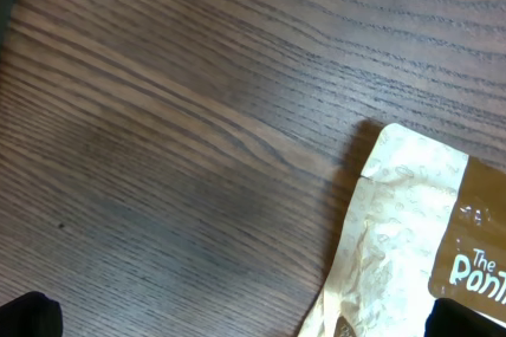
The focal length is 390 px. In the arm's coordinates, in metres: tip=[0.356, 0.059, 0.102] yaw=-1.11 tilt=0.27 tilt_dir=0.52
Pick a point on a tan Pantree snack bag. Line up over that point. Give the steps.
Tan Pantree snack bag: at (459, 235)
Spot straight below the gripper: (241, 204)
Error right in the image ≈ 0.099 m
Error up in the image ≈ -0.005 m
Image right, in the arm's axes = (cos(yaw), sin(yaw)) = (cos(-1.11), sin(-1.11)) = (0.445, -0.896)
Image up, in the arm's axes = (-sin(yaw), cos(yaw)) = (0.896, 0.445)
Move = error right · image right + error up · image up = 0.099 · (0.445, -0.896) + (-0.005) · (0.896, 0.445) = (0.040, -0.091) m
Goal = tip + move = (0.356, 0.059) + (0.040, -0.091) = (0.396, -0.032) m
Distance to move = √(0.040² + (-0.091)²) = 0.099 m
Lined up already (within 0.02 m)? 0.099 ≥ 0.02, so no
